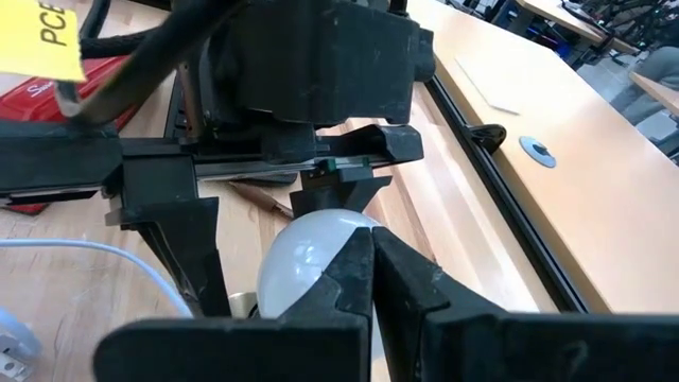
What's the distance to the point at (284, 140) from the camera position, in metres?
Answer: Estimated at 0.131m.
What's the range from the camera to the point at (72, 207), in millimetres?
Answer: 226mm, roughly.
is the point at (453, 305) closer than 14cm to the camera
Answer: Yep.
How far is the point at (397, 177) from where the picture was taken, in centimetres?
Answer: Looks like 37.5cm.
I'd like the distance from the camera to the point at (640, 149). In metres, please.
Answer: Approximately 0.752m.
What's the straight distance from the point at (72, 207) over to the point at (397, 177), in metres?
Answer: About 0.283m apart.
